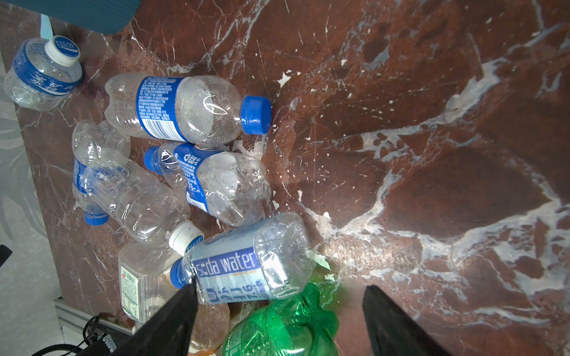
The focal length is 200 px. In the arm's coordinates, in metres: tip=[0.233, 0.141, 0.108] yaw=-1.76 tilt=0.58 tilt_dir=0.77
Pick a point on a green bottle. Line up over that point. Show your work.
Green bottle: at (289, 328)
Going straight down, the gripper lands at: (327, 223)
Offset right in the image ~ -0.014 m
Offset up in the image ~ -0.065 m
Image right, in the arm's axes = (cos(yaw), sin(yaw)) = (cos(-1.76), sin(-1.76)) = (-0.188, -0.982)
Image up, in the arm's axes = (-sin(yaw), cos(yaw)) = (0.982, -0.188)
Move = offset right * image right + offset up * image up = -0.014 * (-0.188, -0.982) + (-0.065) * (0.982, -0.188) = (-0.061, 0.026) m
Target = tip + move = (0.233, 0.141) + (-0.061, 0.026) = (0.172, 0.167) m
Length of the move = sqrt((-0.061)**2 + 0.026**2) = 0.066 m
Lined up already (within 0.02 m)? 0.066 >= 0.02, so no
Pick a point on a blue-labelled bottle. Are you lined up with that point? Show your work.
Blue-labelled bottle: at (254, 262)
Going straight down, the gripper lands at: (327, 223)
Offset right in the image ~ -0.040 m
Offset up in the image ~ -0.016 m
Image right, in the arm's axes = (cos(yaw), sin(yaw)) = (cos(-1.76), sin(-1.76)) = (-0.188, -0.982)
Image up, in the arm's axes = (-sin(yaw), cos(yaw)) = (0.982, -0.188)
Move = offset right * image right + offset up * image up = -0.040 * (-0.188, -0.982) + (-0.016) * (0.982, -0.188) = (-0.008, 0.042) m
Target = tip + move = (0.233, 0.141) + (-0.008, 0.042) = (0.225, 0.183) m
Length of the move = sqrt((-0.008)**2 + 0.042**2) = 0.043 m
Lined up (within 0.02 m)? 0.043 >= 0.02, so no
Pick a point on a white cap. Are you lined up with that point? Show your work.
White cap: at (62, 49)
Going straight down, the gripper lands at: (327, 223)
Offset right in the image ~ -0.357 m
Offset up in the image ~ 0.189 m
Image right, in the arm's axes = (cos(yaw), sin(yaw)) = (cos(-1.76), sin(-1.76)) = (-0.188, -0.982)
Image up, in the arm's axes = (-sin(yaw), cos(yaw)) = (0.982, -0.188)
Move = offset right * image right + offset up * image up = -0.357 * (-0.188, -0.982) + 0.189 * (0.982, -0.188) = (0.253, 0.315) m
Target = tip + move = (0.233, 0.141) + (0.253, 0.315) = (0.486, 0.456) m
Length of the move = sqrt(0.253**2 + 0.315**2) = 0.404 m
Lined up (within 0.02 m)? 0.404 >= 0.02, so no
